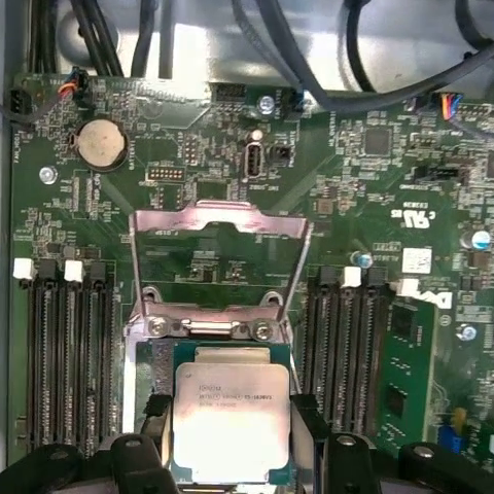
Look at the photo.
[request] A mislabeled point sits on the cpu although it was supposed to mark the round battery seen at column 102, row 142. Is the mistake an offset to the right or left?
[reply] right
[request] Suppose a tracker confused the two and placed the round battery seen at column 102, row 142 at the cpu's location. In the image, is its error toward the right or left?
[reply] right
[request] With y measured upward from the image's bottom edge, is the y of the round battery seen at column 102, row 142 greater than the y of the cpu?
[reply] yes
